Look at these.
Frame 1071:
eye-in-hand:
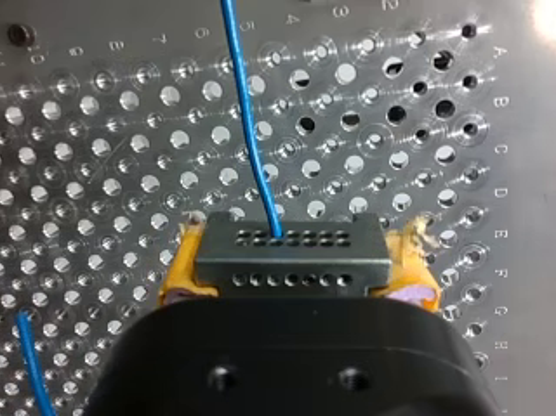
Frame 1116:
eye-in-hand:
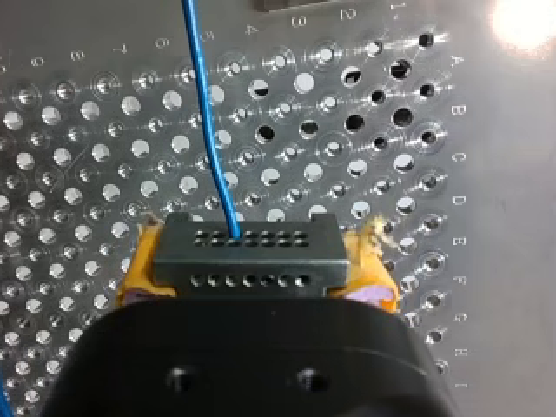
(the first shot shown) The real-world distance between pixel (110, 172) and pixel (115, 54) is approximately 5.7 cm.
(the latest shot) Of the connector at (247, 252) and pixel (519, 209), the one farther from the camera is pixel (519, 209).
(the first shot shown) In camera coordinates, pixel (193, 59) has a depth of 23.7 cm.
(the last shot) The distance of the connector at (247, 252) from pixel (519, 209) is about 19.3 cm.
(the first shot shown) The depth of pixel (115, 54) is 24.2 cm.
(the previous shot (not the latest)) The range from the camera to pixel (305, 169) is 25.3 cm.
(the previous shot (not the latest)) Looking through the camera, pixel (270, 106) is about 24.1 cm away.
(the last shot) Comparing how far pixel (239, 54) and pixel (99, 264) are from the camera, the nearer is pixel (239, 54).
